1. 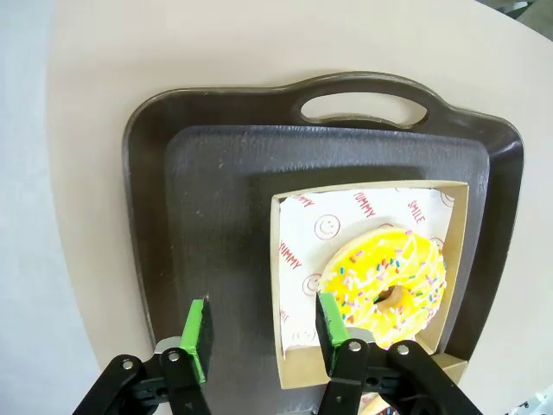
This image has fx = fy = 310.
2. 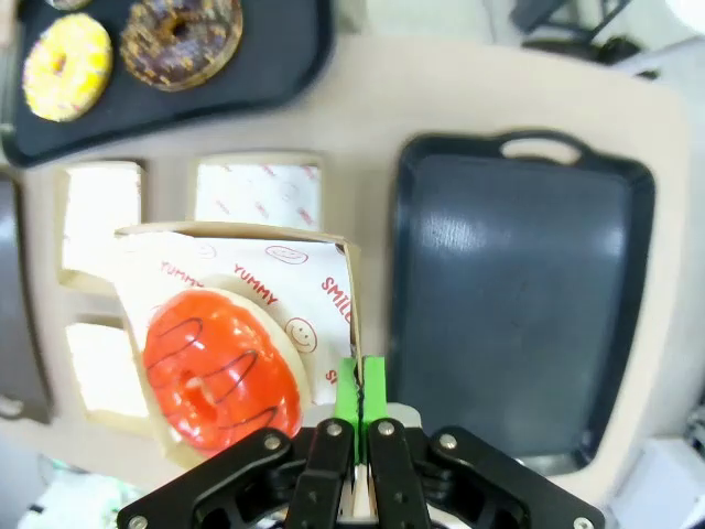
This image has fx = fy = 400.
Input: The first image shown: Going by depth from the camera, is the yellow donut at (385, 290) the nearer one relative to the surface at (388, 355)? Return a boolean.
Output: false
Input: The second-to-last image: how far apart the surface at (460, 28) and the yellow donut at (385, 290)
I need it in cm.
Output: 21.8 centimeters
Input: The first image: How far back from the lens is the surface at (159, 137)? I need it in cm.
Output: 18.1 centimeters
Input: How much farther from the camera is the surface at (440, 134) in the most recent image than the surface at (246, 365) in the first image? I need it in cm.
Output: 9.7 centimeters
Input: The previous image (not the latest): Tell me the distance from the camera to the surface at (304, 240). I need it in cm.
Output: 20.4 centimeters
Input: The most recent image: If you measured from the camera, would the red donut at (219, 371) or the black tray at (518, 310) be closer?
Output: the red donut
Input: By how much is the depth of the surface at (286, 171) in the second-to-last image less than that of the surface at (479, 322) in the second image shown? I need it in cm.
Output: 19.5 centimeters
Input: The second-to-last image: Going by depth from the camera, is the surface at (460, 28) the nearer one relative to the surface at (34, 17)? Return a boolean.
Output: false
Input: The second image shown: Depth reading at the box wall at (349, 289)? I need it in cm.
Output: 14.3 centimeters
